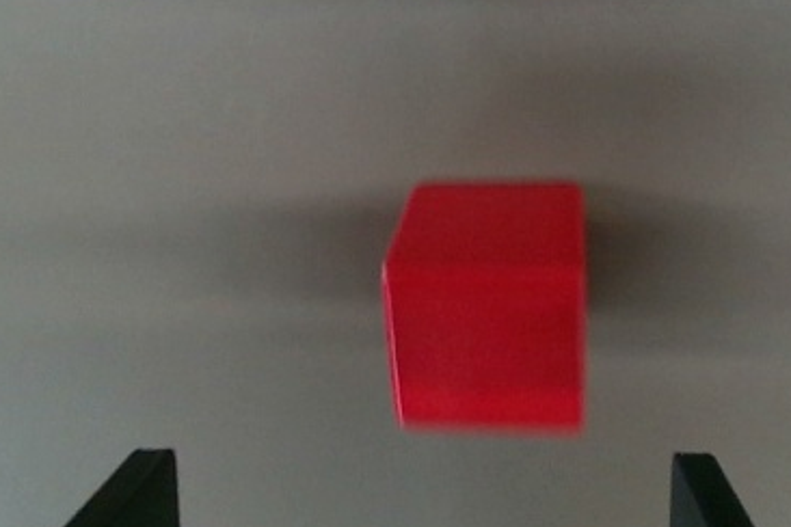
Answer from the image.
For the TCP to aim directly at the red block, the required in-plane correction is 11 mm right and 32 mm up.
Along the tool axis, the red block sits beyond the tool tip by 28 mm.
